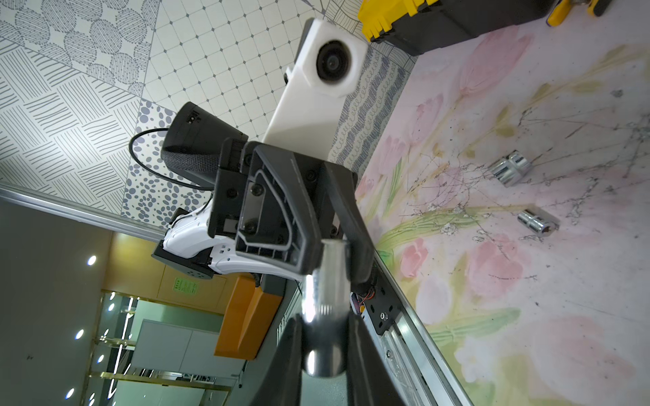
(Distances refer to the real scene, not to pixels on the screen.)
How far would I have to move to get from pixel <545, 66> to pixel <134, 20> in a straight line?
The distance is about 75.3cm.
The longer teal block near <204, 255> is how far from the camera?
I can't answer that: there isn't a longer teal block in the photo.
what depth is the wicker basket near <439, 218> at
I can't tell, because I don't see any wicker basket.
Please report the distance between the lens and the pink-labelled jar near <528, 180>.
There isn't a pink-labelled jar in this view.
